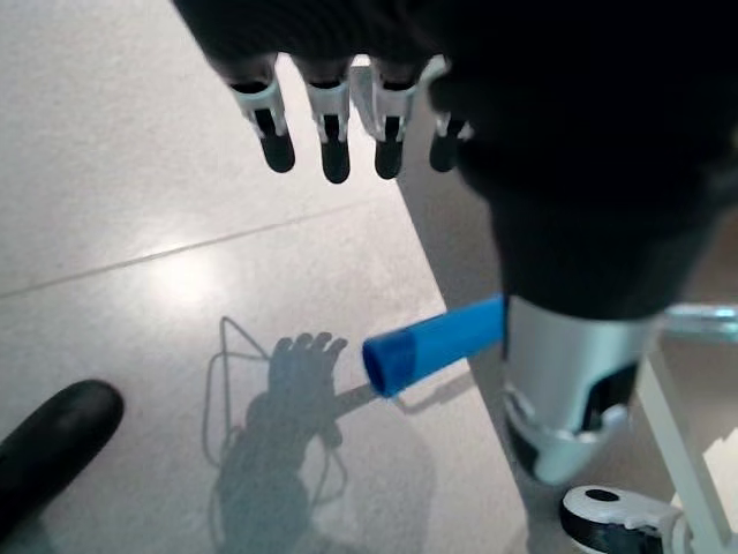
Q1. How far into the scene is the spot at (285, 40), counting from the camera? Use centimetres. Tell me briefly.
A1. The estimated depth of the spot at (285, 40) from the camera is 7.5 centimetres.

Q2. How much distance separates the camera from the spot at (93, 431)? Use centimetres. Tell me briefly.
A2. The spot at (93, 431) is at a depth of 34.4 centimetres.

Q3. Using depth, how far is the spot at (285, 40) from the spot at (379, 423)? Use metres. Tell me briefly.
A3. From the spot at (285, 40) to the spot at (379, 423) it is 0.460 metres.

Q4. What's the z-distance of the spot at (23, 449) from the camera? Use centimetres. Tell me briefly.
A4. The range from the camera to the spot at (23, 449) is 30.9 centimetres.

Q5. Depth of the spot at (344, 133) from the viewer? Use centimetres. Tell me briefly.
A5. The spot at (344, 133) sits 16.5 centimetres from the camera.

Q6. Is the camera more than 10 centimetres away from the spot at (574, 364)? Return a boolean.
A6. false

